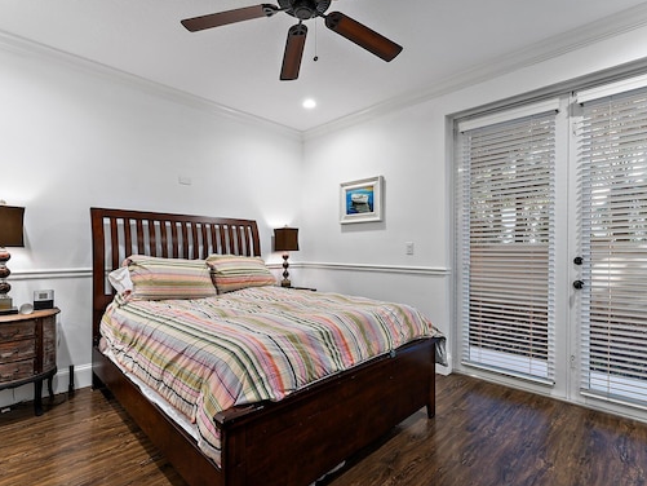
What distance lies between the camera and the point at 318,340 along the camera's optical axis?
1837mm

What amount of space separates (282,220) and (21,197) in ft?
8.80

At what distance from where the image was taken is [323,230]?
4690 millimetres

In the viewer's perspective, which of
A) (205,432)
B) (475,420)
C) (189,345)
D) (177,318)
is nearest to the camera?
(205,432)

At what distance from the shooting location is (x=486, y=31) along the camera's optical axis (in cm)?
269

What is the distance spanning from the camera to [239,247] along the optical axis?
13.6ft

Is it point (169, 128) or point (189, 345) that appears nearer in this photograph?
point (189, 345)

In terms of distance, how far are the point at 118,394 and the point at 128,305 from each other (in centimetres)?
62

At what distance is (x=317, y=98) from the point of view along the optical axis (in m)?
3.83

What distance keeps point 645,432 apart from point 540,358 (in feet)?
2.45

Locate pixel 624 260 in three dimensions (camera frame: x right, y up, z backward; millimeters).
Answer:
(2156, -126, -2602)

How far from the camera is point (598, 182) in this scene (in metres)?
2.73

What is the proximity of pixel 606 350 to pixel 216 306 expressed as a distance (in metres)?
2.90

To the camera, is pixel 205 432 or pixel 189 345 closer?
pixel 205 432

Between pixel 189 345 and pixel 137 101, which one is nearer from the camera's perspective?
pixel 189 345

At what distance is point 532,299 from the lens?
3047mm

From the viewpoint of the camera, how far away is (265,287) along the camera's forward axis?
357 cm

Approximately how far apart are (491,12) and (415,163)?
1.49 meters

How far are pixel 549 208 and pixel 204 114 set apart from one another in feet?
11.5

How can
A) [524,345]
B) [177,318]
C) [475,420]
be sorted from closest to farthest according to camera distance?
[177,318] < [475,420] < [524,345]

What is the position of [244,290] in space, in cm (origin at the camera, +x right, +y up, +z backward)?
(-75, -45, -338)

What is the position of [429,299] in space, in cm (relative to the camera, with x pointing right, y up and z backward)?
(105, -56, -358)

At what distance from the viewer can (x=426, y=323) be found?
2621mm
